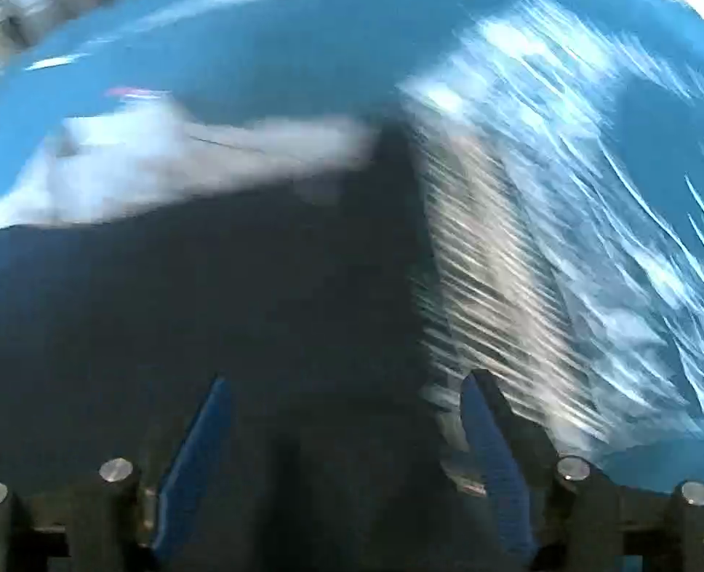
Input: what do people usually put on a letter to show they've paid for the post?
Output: a stamp
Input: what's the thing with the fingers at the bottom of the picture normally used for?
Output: gripping and picking things up
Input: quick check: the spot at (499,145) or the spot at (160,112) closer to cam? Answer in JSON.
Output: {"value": "spot at (499,145)"}
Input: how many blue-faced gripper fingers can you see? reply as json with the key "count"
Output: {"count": 2}
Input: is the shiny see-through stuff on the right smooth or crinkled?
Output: crinkled
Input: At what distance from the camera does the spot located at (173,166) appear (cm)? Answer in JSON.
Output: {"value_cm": 25.0}
